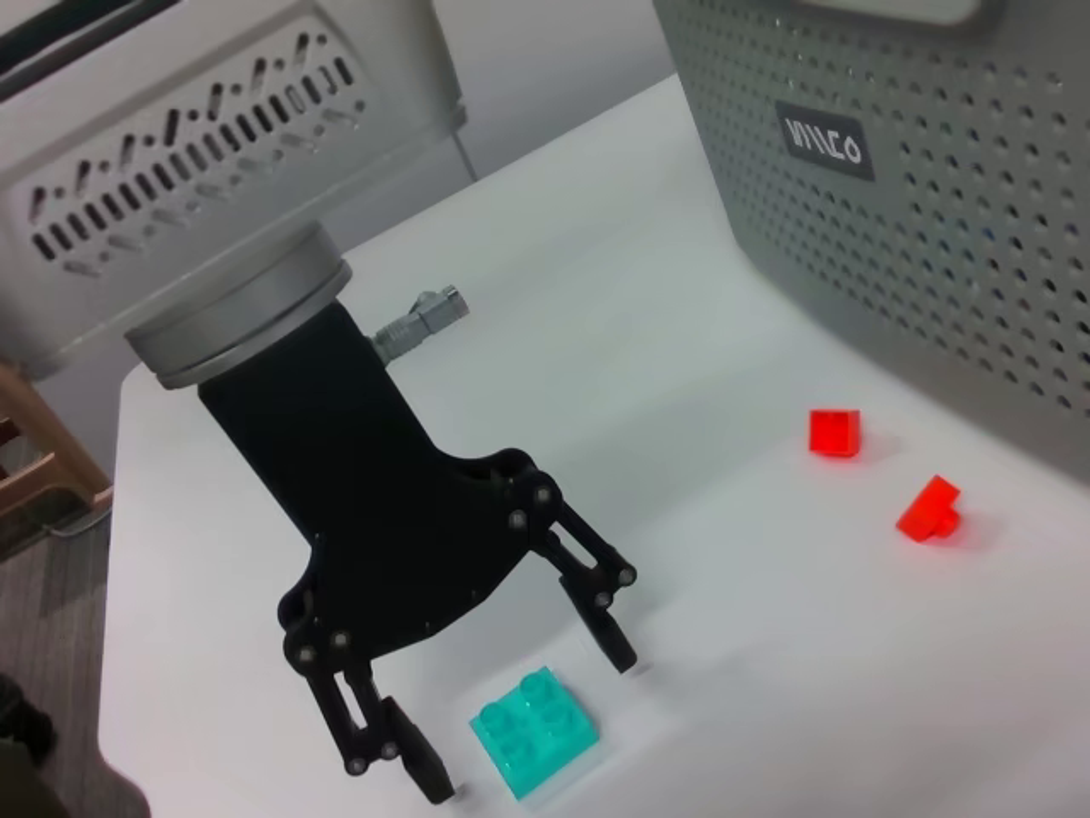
Query: When sorting by increasing size, is it an error if the teal block seen at x=532, y=731 comes earlier than the small red block seen at x=835, y=430?
A. no B. yes
Result: B
Query: If someone subtracted the length of the teal block seen at x=532, y=731 from the length of the small red block seen at x=835, y=430 and got a negative number, did they make an error?
A. no B. yes
Result: A
Query: Where would the small red block seen at x=835, y=430 land, bottom or top, once the image is given a quarter-turn clockwise?
A. bottom B. top
Result: A
Query: The arm nudges the teal block seen at x=532, y=731 directly toward the small red block seen at x=835, y=430. In which image direction does the teal block seen at x=532, y=731 move, left or right?
A. right B. left
Result: A
